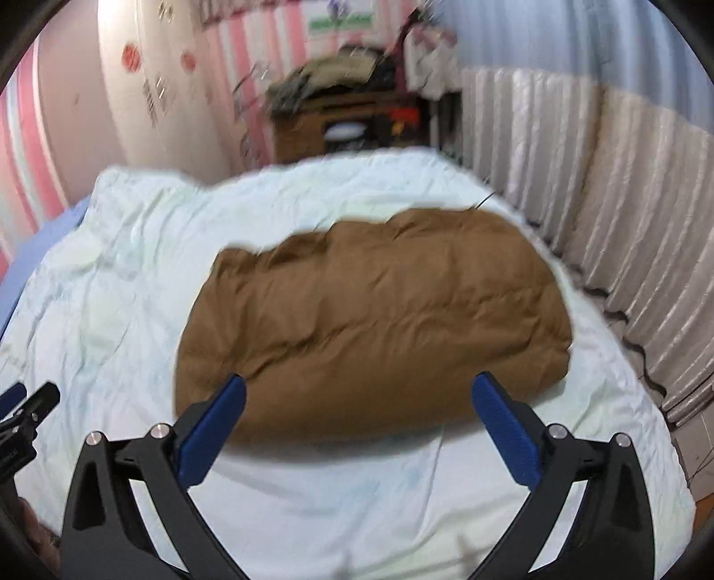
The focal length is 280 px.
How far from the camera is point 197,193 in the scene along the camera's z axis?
0.919m

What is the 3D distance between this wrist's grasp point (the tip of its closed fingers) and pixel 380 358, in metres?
0.117

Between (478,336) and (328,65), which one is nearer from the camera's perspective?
(478,336)

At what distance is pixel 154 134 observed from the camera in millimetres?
1083

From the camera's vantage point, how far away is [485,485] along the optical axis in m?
0.222

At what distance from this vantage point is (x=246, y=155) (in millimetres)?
2226

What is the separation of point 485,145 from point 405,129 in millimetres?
648

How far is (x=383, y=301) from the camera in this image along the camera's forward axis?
25.8 cm

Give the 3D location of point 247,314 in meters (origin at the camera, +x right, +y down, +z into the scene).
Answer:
(-0.124, 0.023, 0.287)

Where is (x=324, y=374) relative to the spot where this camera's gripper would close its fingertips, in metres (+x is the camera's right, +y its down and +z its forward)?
(-0.033, 0.039, 0.116)

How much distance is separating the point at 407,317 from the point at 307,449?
198mm

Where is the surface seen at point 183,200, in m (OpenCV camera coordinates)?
(-0.675, -0.357, 0.847)

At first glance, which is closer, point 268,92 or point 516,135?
point 516,135

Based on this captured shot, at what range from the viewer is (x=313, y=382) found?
0.804 feet

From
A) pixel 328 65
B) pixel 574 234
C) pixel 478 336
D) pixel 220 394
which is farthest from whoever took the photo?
pixel 328 65

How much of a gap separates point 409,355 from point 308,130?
2.189 m

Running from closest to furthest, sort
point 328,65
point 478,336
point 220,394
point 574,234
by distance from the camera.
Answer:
1. point 220,394
2. point 478,336
3. point 574,234
4. point 328,65

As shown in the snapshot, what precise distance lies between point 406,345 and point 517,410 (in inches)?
6.44

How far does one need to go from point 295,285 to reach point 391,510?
270 mm

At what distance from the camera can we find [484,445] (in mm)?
258

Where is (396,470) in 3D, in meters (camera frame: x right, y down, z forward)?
(0.041, 0.195, 0.256)

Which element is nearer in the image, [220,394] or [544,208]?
[220,394]

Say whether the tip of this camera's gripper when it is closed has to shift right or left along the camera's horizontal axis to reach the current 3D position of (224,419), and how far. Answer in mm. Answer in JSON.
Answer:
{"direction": "left", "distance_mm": 52}

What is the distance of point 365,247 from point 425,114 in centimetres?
242.6

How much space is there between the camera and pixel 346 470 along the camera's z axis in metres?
0.262

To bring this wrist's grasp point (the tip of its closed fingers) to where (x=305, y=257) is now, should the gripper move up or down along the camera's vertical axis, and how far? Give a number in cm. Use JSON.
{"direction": "up", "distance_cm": 8.1}

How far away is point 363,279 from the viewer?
27.4 cm
